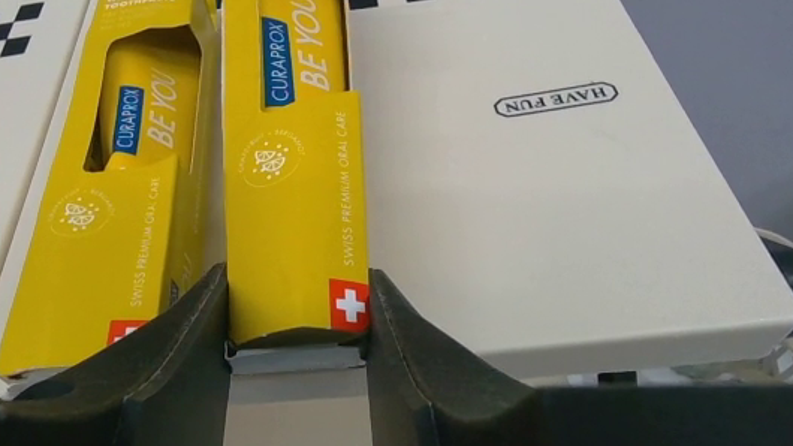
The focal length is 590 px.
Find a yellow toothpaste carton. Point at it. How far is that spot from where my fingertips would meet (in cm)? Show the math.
Where the fingertips would meet: at (303, 281), depth ~ 14.9 cm
Yellow toothpaste carton: at (292, 107), depth ~ 15.1 cm
Ahead = object depth - fingertip depth = 15.1 - 14.9 = 0.2 cm
Right of the fingertips ~ -0.3 cm
Down from the fingertips ~ -4.5 cm
Total distance = sqrt(ahead**2 + right**2 + down**2) = sqrt(0.2**2 + (-0.3)**2 + (-4.5)**2) = 4.5 cm
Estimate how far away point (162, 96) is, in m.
0.186
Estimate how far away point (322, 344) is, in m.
0.133
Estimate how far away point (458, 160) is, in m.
0.193
